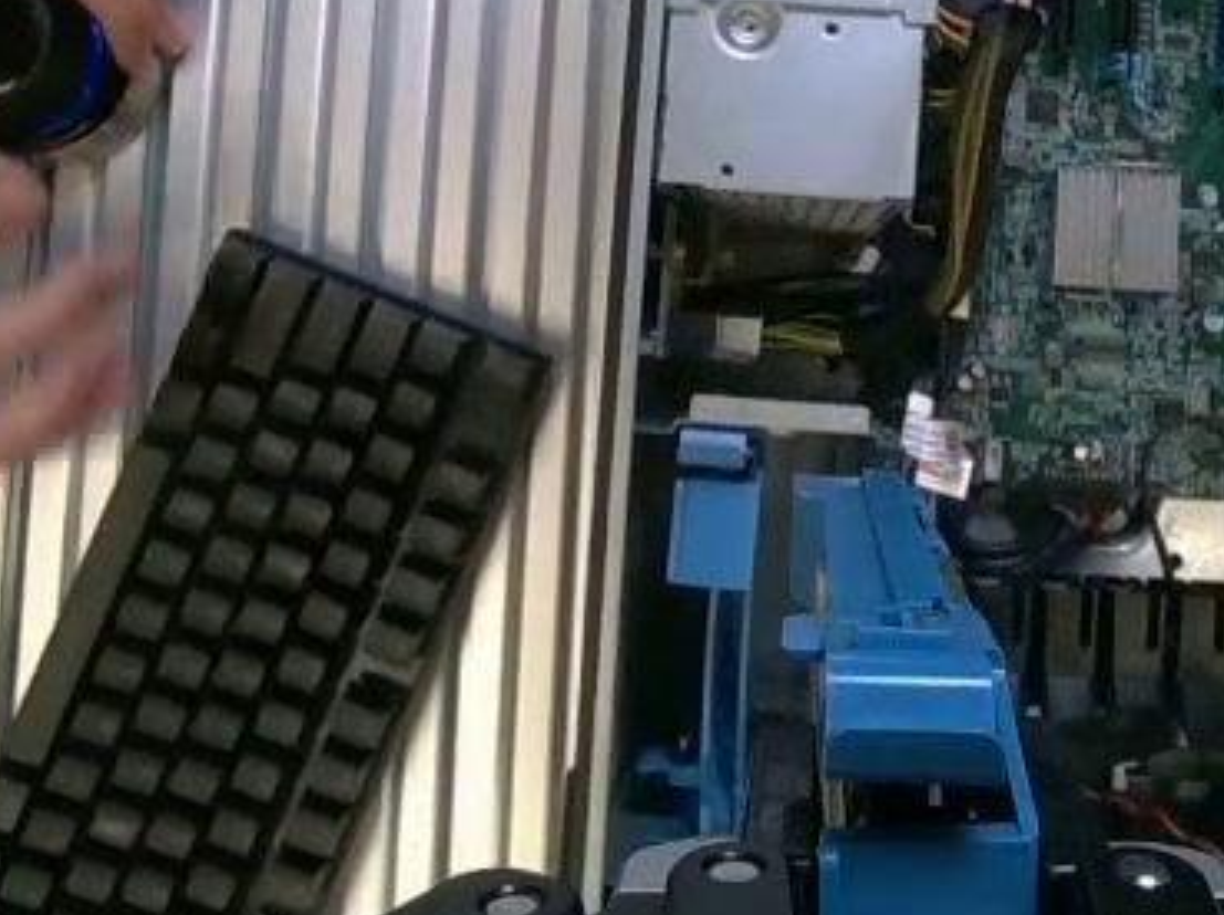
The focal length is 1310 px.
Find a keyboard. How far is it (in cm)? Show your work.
Location: (310, 495)
Opposite edges: (57, 630), (376, 770)
Apparent size = sqrt((376 - 57)^2 + (770 - 630)^2) = 348 px
Actual size ≈ 11.6 cm
Distance = focal length * actual size / apparent size = 1310 * 11.6 / 348 = 43.7 cm
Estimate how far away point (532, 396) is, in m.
0.449
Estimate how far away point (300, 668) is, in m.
0.430
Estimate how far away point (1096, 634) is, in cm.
39.5
